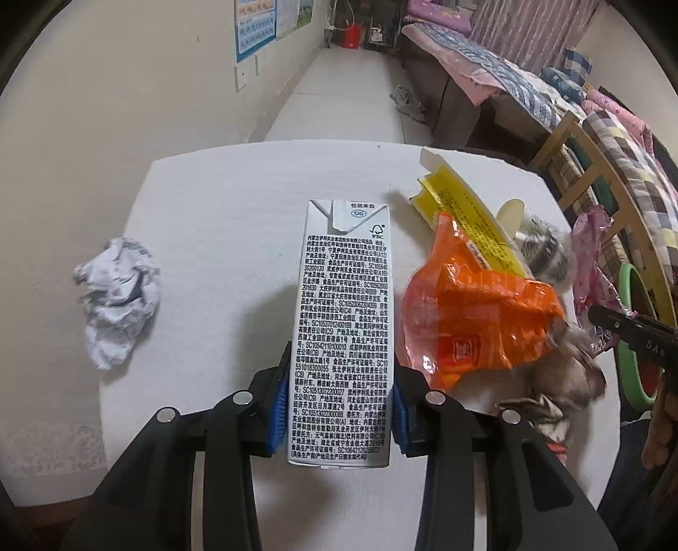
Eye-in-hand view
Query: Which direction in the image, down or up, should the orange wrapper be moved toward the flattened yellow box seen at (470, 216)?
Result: up
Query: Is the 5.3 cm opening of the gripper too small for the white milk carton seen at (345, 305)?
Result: no
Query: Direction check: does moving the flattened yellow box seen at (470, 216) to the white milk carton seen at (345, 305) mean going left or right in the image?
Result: left
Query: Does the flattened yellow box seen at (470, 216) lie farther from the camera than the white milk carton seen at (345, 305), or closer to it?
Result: farther
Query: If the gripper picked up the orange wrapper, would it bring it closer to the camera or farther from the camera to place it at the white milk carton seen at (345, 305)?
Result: closer
